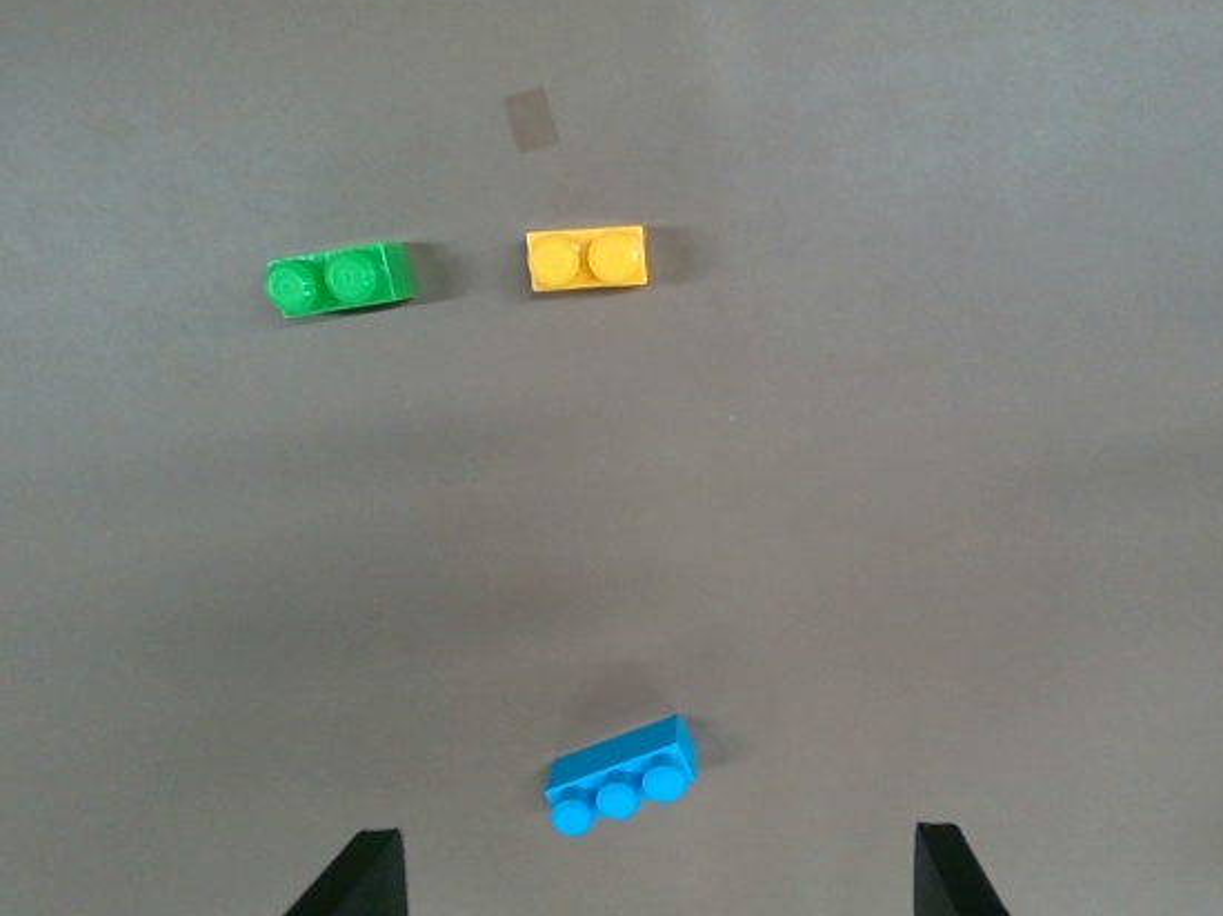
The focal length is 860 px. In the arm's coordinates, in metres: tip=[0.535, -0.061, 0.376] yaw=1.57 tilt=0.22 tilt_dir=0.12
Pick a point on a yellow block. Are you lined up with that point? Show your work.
Yellow block: at (570, 261)
Going straight down, the gripper lands at: (682, 426)
Error right in the image ~ -0.055 m
Error up in the image ~ 0.101 m
Image right, in the arm's axes = (cos(yaw), sin(yaw)) = (cos(1.57), sin(1.57)) = (0.001, 1.000)
Image up, in the arm's axes = (-sin(yaw), cos(yaw)) = (-1.000, 0.001)
Move = error right * image right + error up * image up = -0.055 * (0.001, 1.000) + 0.101 * (-1.000, 0.001) = (-0.101, -0.055) m
Goal = tip + move = (0.535, -0.061) + (-0.101, -0.055) = (0.434, -0.116) m
Length of the move = sqrt((-0.101)**2 + (-0.055)**2) = 0.115 m
Lined up (within 0.02 m)? 0.115 >= 0.02, so no
